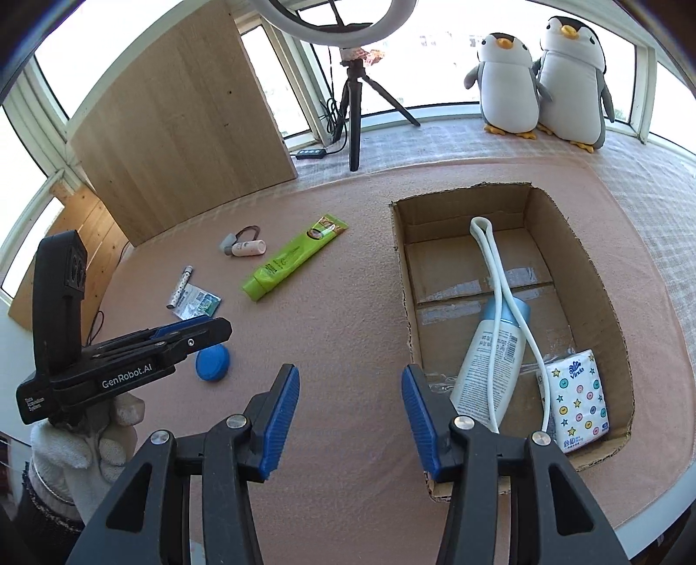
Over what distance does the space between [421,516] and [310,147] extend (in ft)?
2.061

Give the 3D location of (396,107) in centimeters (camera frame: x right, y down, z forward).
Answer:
(8.8, -36.4, 40.0)

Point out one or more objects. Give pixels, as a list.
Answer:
- cardboard box [407,277]

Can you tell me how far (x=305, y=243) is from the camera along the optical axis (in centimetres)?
33.4

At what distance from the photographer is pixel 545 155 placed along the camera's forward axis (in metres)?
0.321

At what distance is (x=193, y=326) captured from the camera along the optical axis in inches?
6.67

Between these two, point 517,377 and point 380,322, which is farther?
point 380,322

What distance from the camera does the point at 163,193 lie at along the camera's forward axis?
0.465m

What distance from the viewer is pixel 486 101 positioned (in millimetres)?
341

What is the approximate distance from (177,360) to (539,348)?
285 mm

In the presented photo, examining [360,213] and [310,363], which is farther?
[360,213]

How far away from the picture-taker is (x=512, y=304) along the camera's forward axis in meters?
0.191

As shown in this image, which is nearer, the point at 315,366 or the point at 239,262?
the point at 315,366

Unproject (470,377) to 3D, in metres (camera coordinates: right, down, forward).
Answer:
(0.090, 0.056, 0.180)

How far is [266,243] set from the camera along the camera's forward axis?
37.7cm

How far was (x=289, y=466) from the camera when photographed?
0.702 ft

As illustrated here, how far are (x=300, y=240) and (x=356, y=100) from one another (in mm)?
254

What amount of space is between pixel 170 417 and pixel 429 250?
15.29 inches
